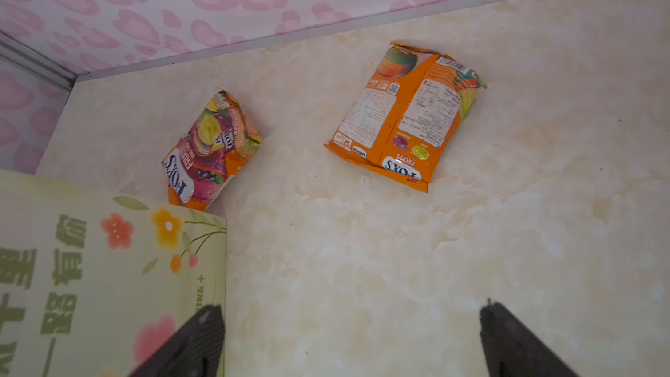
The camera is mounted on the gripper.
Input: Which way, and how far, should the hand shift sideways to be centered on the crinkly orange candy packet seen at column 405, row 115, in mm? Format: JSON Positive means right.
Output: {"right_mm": 59}
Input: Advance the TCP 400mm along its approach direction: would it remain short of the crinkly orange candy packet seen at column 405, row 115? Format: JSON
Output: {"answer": false}
